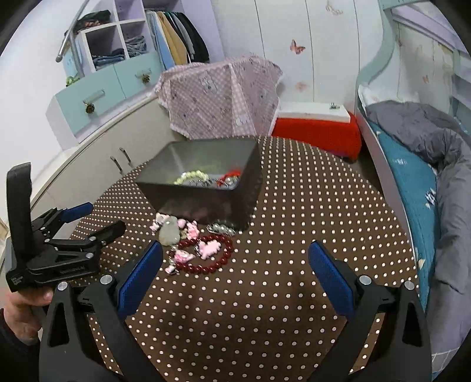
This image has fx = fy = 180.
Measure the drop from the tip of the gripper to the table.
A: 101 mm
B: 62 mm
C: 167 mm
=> B
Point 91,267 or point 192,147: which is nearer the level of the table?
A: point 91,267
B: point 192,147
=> B
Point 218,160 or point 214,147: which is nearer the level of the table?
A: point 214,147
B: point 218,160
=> B
